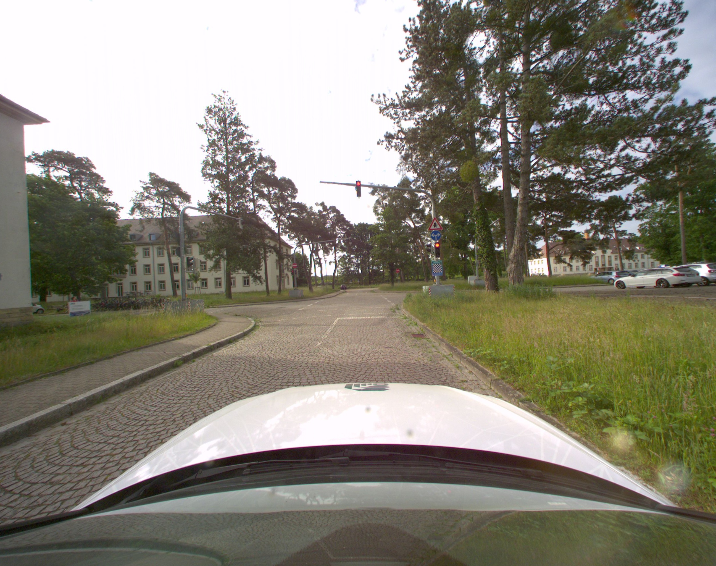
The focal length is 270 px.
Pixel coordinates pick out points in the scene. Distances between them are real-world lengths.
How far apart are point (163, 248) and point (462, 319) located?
54168mm

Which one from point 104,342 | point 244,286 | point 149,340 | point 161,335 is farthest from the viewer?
point 244,286

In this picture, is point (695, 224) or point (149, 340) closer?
point (149, 340)

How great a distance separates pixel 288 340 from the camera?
296 inches

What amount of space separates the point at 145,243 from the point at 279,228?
36748 millimetres

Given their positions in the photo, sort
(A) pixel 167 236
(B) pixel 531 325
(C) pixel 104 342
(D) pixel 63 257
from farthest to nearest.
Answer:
1. (A) pixel 167 236
2. (D) pixel 63 257
3. (C) pixel 104 342
4. (B) pixel 531 325

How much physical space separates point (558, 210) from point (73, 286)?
4258cm

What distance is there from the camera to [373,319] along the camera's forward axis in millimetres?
11137

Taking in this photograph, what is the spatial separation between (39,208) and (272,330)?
30.3 m

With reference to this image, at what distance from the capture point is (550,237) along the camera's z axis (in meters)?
36.4

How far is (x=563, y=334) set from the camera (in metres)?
3.63

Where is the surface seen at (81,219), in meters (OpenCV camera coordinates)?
(-27.17, -5.87, 25.84)

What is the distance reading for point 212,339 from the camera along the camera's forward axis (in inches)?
317

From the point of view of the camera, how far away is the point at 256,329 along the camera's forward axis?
10.7 meters

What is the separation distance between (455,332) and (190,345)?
6.91 m

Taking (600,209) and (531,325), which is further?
(600,209)

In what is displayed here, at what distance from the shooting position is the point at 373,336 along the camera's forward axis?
755 centimetres

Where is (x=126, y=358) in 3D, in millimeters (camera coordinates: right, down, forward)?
(-5363, 1712, 6069)

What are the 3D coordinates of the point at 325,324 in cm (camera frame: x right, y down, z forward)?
(-142, 161, 1020)

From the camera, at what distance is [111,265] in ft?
90.4

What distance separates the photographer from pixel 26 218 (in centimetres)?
1534

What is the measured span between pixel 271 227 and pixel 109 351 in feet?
97.8

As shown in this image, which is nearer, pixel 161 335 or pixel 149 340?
pixel 149 340
